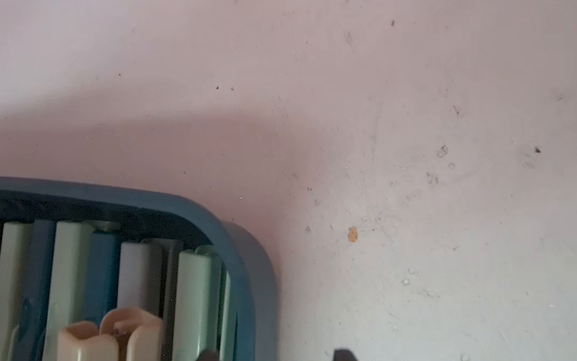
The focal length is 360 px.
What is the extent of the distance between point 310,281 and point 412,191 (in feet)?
0.245

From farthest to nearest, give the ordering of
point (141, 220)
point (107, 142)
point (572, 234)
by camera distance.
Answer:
point (107, 142)
point (141, 220)
point (572, 234)

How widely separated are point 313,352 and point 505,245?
0.374ft

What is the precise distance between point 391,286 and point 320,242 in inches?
1.72

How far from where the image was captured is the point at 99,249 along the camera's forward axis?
22.8 cm

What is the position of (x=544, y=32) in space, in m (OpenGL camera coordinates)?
(0.129, 0.070, -0.182)

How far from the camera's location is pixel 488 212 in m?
0.184

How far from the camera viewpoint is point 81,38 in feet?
0.979

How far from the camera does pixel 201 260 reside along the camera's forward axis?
0.655ft

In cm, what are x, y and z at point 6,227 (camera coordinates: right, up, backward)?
(-20.7, -3.2, -25.6)

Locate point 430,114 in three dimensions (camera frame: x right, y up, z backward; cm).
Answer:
(7.7, 3.4, -19.7)

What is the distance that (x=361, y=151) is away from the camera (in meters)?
0.207

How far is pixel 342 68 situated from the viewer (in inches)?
8.51

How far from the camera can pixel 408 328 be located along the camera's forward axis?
7.56 inches

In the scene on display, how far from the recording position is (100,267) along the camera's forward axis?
226mm

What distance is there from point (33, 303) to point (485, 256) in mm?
280

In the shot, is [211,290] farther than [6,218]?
No

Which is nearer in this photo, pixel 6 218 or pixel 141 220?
pixel 141 220

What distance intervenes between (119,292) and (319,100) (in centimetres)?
16.4

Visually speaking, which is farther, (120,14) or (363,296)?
(120,14)

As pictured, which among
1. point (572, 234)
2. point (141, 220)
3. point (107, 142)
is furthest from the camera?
point (107, 142)

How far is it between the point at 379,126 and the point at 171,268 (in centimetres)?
14.7

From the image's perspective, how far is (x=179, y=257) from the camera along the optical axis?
0.668ft
